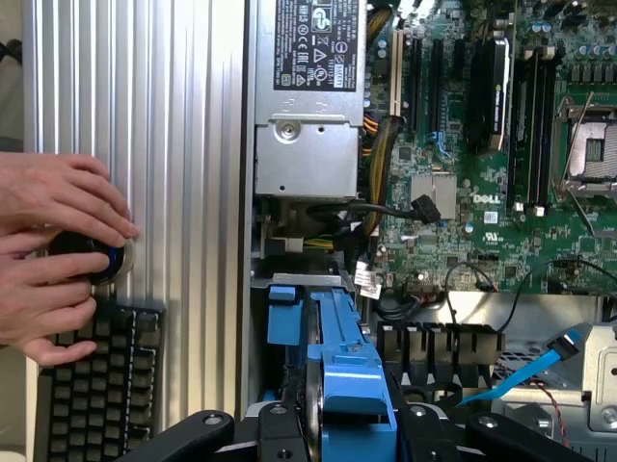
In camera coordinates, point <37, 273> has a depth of 310mm.
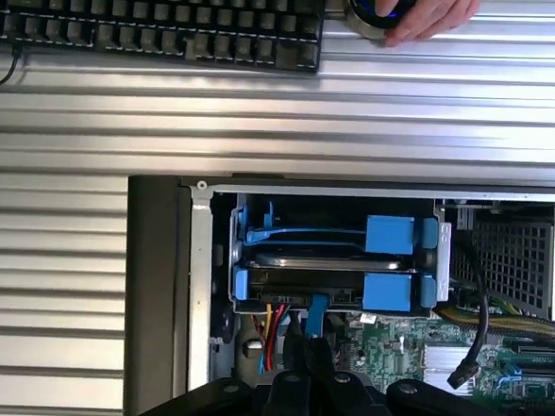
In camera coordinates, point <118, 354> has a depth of 368mm.
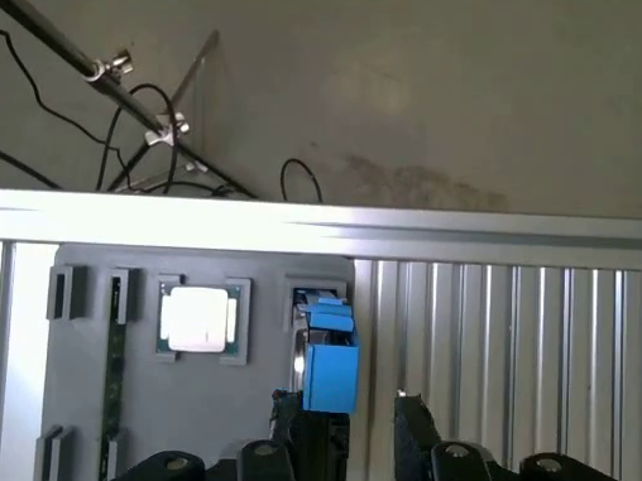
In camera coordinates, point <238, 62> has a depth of 1201mm.
